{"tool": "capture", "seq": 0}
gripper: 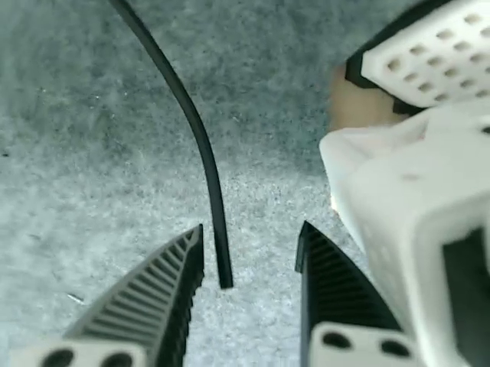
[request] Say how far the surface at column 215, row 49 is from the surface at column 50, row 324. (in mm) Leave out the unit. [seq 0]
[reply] 163
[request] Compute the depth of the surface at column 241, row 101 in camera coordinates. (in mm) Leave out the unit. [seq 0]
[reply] 150
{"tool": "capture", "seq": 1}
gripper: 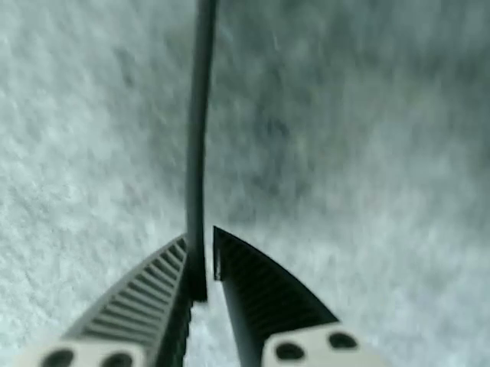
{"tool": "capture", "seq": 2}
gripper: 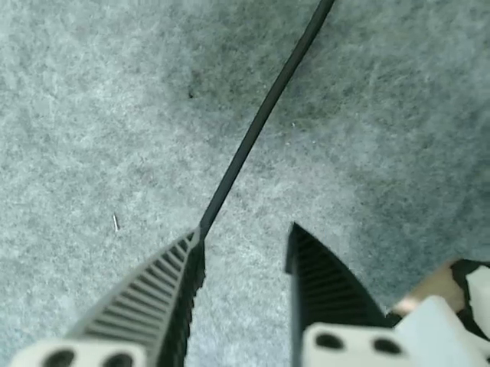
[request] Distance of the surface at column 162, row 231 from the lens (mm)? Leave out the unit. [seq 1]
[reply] 135
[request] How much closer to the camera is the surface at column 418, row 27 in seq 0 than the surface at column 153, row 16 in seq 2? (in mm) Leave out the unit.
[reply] 21
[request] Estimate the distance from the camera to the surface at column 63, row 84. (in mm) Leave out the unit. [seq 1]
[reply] 118
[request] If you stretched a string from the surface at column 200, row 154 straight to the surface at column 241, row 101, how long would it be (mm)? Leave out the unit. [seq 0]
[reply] 29
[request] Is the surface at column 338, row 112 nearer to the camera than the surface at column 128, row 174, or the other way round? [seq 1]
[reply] surface at column 338, row 112
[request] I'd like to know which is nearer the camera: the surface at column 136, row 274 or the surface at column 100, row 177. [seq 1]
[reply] surface at column 136, row 274
